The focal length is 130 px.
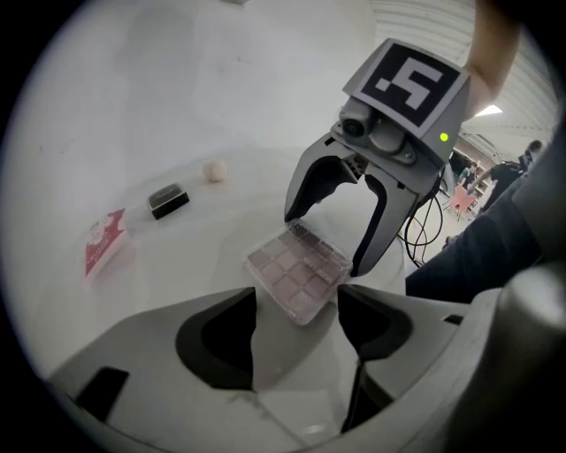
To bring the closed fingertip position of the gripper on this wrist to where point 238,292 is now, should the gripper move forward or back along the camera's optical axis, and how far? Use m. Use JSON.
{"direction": "back", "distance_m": 0.030}

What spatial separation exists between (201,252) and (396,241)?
0.841ft

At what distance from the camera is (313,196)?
0.158 meters

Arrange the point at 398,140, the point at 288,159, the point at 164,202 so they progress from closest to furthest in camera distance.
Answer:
the point at 398,140
the point at 164,202
the point at 288,159

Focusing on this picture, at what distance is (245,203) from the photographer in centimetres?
19.5

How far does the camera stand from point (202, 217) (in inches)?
6.51

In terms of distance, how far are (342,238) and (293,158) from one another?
0.316 metres

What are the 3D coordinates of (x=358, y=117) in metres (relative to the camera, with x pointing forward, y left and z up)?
(0.072, -0.050, 0.075)

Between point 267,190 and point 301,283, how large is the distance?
16.6 cm

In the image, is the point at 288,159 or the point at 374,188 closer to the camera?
the point at 374,188

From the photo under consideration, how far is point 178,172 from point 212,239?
0.274m

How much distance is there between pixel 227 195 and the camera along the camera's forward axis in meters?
0.208

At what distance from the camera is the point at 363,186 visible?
0.942 feet

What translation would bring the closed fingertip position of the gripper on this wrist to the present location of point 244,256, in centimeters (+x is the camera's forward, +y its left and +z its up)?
(1.9, 5.2, 2.0)

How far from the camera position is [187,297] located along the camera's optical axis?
0.299ft

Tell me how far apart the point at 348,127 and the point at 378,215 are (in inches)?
2.86

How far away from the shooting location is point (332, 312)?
0.313ft

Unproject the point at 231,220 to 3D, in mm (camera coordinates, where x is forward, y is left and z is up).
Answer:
(165, 74, 4)

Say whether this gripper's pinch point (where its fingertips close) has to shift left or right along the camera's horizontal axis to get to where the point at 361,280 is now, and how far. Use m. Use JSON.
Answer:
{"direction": "right", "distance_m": 0.067}

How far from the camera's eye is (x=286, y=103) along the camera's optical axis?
17.53 inches

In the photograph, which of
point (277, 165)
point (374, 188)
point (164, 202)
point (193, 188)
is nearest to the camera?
point (374, 188)

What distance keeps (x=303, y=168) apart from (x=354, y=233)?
0.108 meters

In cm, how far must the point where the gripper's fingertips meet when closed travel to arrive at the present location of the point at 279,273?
1.9

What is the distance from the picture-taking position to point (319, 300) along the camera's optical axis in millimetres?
101

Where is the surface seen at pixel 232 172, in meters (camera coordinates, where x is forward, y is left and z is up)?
(0.277, 0.126, 0.117)

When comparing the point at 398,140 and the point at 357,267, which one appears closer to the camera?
the point at 398,140

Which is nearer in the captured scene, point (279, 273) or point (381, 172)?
point (381, 172)
